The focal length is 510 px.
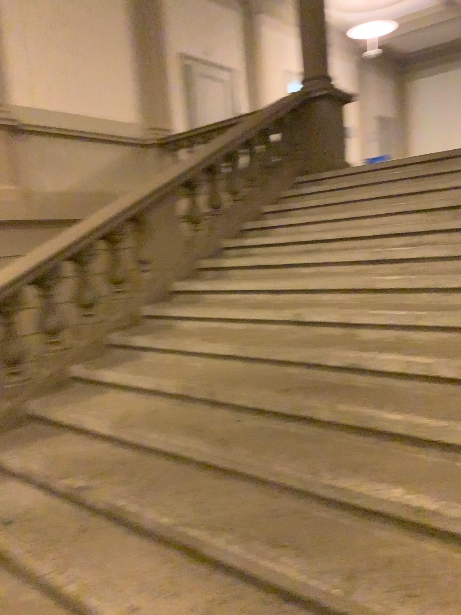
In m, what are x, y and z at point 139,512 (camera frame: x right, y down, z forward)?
(-0.36, 0.84, 2.04)

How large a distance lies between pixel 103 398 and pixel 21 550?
38.7 inches

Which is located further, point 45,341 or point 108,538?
point 45,341

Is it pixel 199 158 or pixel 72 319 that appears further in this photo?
pixel 199 158

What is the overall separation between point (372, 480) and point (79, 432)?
1624 mm

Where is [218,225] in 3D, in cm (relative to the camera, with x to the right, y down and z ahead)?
(-10, -70, 476)

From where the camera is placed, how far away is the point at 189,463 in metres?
2.29

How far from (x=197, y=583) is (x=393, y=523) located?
72 centimetres

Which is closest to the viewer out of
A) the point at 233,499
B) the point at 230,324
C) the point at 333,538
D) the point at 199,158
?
the point at 333,538

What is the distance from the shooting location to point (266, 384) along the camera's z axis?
2602 millimetres

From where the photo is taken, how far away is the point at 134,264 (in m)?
4.05

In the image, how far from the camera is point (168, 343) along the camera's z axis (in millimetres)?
3293

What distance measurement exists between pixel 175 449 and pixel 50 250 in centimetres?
174

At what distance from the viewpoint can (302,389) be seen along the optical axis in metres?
2.47

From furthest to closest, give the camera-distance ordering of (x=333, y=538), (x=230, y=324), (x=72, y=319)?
(x=72, y=319) → (x=230, y=324) → (x=333, y=538)

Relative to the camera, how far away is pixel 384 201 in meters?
3.96

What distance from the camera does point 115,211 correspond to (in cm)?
379

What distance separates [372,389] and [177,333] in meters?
1.47

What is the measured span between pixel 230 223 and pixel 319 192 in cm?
88

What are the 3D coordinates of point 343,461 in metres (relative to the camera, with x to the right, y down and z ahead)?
(0.44, 0.62, 1.98)

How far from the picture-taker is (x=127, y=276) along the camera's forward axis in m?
3.97

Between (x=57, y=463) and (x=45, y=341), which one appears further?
(x=45, y=341)

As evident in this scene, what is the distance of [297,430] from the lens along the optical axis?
226 centimetres
